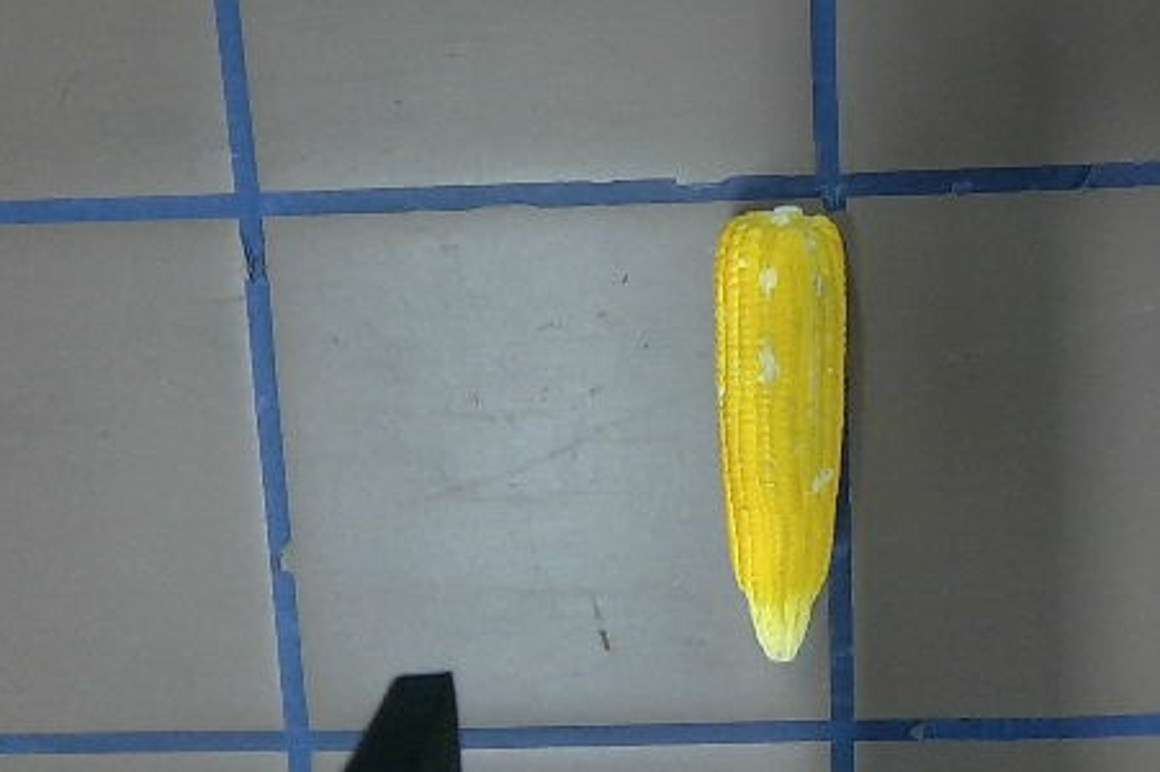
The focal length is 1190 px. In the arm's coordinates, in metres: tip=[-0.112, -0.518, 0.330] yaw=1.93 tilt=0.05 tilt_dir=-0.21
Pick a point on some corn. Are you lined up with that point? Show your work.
Corn: at (778, 289)
Going straight down, the gripper lands at: (774, 311)
Error right in the image ≈ 0.001 m
Error up in the image ≈ 0.008 m
Image right, in the arm's axes = (cos(yaw), sin(yaw)) = (cos(1.93), sin(1.93)) = (-0.352, 0.936)
Image up, in the arm's axes = (-sin(yaw), cos(yaw)) = (-0.936, -0.352)
Move = error right × image right + error up × image up = 0.001 × (-0.352, 0.936) + 0.008 × (-0.936, -0.352) = (-0.008, -0.002) m
Goal = tip + move = (-0.112, -0.518) + (-0.008, -0.002) = (-0.120, -0.520) m
Distance to move = √((-0.008)² + (-0.002)²) = 0.008 m
Lined up (within 0.02 m)? 0.008 < 0.02, so yes
